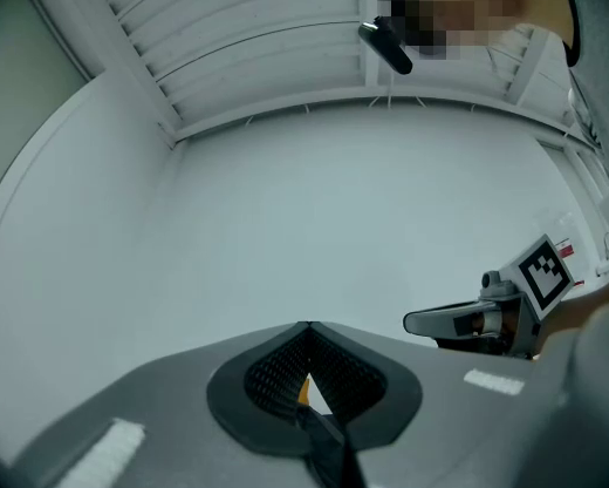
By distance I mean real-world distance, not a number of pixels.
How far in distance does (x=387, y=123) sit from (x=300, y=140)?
708 mm

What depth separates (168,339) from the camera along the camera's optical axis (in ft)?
2.55

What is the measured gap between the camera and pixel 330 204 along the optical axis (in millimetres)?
957

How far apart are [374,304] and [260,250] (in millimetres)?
617

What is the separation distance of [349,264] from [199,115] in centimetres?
191.7

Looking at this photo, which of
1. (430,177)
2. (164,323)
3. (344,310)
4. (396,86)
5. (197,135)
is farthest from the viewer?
(197,135)

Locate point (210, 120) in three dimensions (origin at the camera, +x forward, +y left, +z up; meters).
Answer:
(1.265, 0.839, 1.097)

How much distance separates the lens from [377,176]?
985 mm

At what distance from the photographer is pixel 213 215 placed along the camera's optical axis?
1.05 metres

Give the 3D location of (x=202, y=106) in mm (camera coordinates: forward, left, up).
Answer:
(1270, 969, 1297)

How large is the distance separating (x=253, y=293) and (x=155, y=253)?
0.82 metres

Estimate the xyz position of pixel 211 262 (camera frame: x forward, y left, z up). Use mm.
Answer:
(929, 526, -104)

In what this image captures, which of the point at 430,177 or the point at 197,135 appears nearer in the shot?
the point at 430,177

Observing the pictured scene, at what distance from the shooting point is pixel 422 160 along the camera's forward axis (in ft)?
3.24

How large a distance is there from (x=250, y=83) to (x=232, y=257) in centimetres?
146.4

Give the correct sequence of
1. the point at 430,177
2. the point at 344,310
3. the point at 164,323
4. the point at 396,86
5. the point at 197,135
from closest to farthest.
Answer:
1. the point at 344,310
2. the point at 164,323
3. the point at 430,177
4. the point at 396,86
5. the point at 197,135

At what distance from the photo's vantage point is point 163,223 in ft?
3.61

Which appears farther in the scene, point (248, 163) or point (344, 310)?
point (248, 163)

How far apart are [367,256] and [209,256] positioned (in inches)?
33.86

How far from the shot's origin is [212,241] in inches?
38.61

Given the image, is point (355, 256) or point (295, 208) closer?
point (355, 256)

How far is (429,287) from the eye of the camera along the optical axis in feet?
2.33

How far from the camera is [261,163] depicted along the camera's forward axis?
1.16 m
